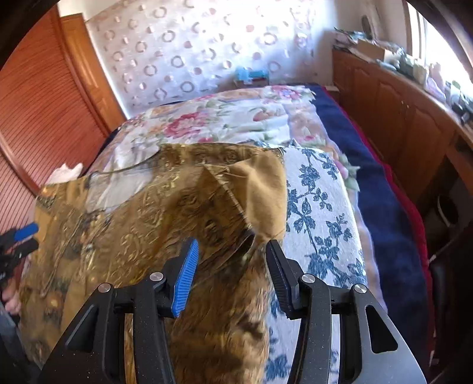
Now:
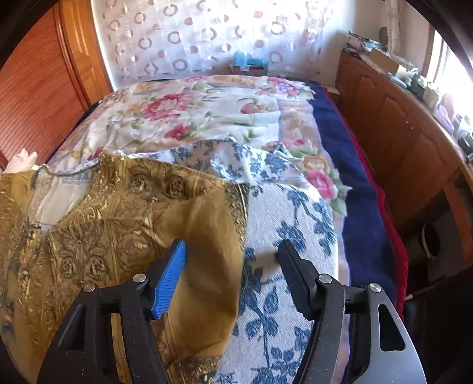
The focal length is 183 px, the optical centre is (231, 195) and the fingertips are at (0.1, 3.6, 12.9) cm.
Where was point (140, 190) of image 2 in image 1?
[203, 165]
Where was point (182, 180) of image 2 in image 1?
[235, 151]
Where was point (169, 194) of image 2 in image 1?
[226, 162]
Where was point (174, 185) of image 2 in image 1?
[229, 156]
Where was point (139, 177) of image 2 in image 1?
[200, 156]
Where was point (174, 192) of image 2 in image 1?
[230, 160]
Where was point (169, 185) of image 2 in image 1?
[225, 156]
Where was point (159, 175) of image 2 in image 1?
[215, 151]
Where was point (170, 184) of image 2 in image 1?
[225, 156]
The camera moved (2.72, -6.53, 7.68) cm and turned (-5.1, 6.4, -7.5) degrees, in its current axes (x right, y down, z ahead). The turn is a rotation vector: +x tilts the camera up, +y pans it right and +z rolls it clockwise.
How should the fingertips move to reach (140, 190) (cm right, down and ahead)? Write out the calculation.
Match in image 1: (203, 165)
Lens distortion: small
Without the rotation = (203, 165) rotated by (5.1, -6.4, 7.5) degrees = (186, 142)
Parallax in y = 142 − 190 = -48 px
Pixels from centre = 142 − 195 = -53 px
Depth = (focal length × move down − pixels from centre × move ahead) ÷ parallax = (183 × (-6.53) − (-53) × 7.68) ÷ (-48) = (-1194.99 − (-407.04)) ÷ (-48) = -787.95 ÷ (-48) = 16.4 cm
Right of the camera ≈ -9.0 cm
Down from the camera ≈ -0.5 cm
Offset = (right, down, depth) − fingertips = (-9.0, -0.5, 16.4) − (0.1, 3.6, 12.9) = (-9.1, -4.1, 3.5) cm
Is that point where the fingertips would close? no
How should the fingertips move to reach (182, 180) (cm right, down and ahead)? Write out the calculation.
Match in image 1: (235, 151)
Lens distortion: small
Without the rotation = (235, 151) rotated by (5.1, -6.4, 7.5) degrees = (221, 133)
Parallax in y = 133 − 180 = -47 px
Pixels from centre = 133 − 195 = -62 px
Depth = (focal length × move down − pixels from centre × move ahead) ÷ parallax = (183 × (-6.53) − (-62) × 7.68) ÷ (-47) = (-1194.99 − (-476.16)) ÷ (-47) = -718.83 ÷ (-47) = 15.3 cm
Right of the camera = (x − centre x) × depth ÷ focal length = (182 − 231) × 15.3 ÷ 183 = -4.1 cm
Down from the camera = (y − centre y) × depth ÷ focal length = (180 − 195) × 15.3 ÷ 183 = -1.3 cm
Offset = (right, down, depth) − fingertips = (-4.1, -1.3, 15.3) − (0.1, 3.6, 12.9) = (-4.2, -4.9, 2.4) cm
Is that point where the fingertips would close? no
